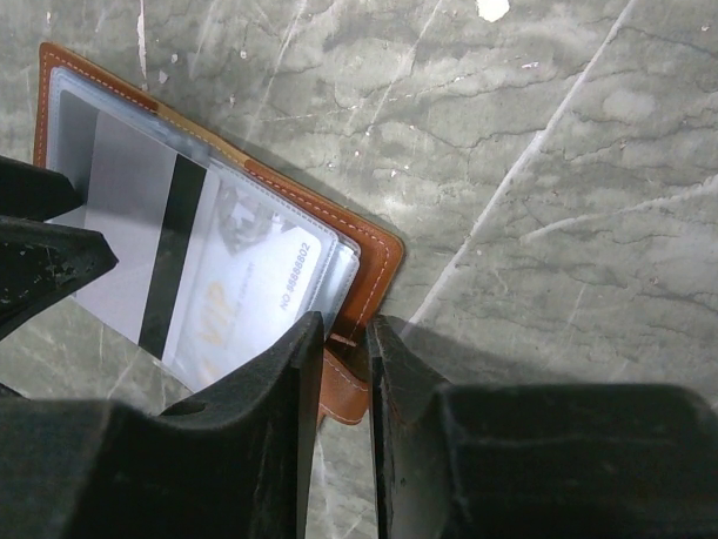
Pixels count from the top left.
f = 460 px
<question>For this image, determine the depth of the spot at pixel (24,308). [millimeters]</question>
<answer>about 131 millimeters</answer>
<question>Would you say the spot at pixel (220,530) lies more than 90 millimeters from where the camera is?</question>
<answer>no</answer>
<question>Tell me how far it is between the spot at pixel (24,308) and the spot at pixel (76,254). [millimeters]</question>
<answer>about 20 millimeters</answer>
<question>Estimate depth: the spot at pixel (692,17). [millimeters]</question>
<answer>about 95 millimeters</answer>
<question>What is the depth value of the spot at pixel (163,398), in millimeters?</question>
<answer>about 216 millimeters</answer>
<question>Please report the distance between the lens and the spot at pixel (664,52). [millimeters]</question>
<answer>about 99 millimeters</answer>
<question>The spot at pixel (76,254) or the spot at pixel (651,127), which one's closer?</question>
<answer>the spot at pixel (651,127)</answer>
